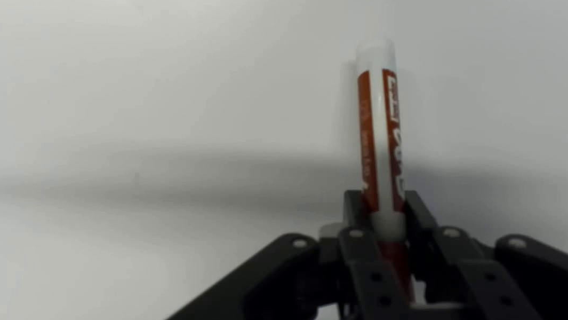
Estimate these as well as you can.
Relative to the camera, the spot at (196, 274) sits at a depth of 22 cm.
The spot at (280, 42) is at a depth of 20 cm.
The spot at (391, 163) is more remote from the camera than the spot at (439, 241) by 3 cm.
The extra depth of the spot at (198, 210) over the spot at (449, 310) is 12 cm.
Along the camera's viewing axis, the spot at (495, 265) is 10 cm out.
As the crow flies, the spot at (439, 241) to the spot at (198, 210) is 13 cm.
